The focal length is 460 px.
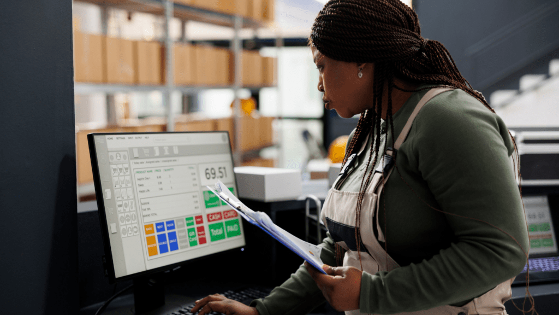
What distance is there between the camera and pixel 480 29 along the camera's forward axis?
3807 mm

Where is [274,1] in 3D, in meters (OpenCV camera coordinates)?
(-0.05, -1.71, 5.01)

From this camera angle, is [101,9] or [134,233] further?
[101,9]

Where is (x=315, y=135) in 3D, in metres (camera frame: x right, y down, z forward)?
(0.53, -0.32, 6.84)

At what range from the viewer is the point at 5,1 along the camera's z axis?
877mm

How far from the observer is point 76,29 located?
2.88 metres

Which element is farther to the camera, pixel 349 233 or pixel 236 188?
pixel 236 188

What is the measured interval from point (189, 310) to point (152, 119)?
139 inches

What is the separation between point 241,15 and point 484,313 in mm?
4038

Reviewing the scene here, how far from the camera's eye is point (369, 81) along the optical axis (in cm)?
94

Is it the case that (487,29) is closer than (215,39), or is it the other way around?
(487,29)

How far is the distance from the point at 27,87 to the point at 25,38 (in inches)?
3.9

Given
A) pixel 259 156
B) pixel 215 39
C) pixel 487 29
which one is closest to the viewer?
pixel 487 29

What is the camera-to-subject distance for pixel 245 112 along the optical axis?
4.93 metres

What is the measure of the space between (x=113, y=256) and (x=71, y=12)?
548mm

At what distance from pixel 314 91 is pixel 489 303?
6575 millimetres

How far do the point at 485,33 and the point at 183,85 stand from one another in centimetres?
262

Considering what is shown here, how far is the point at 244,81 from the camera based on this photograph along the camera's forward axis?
15.5ft

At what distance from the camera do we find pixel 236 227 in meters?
1.32

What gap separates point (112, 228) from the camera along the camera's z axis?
3.36 feet

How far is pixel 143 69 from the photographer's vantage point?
10.9 ft

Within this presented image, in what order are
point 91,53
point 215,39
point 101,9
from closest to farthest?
point 91,53 → point 101,9 → point 215,39

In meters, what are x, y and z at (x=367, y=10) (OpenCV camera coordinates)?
(0.17, -0.28, 0.88)
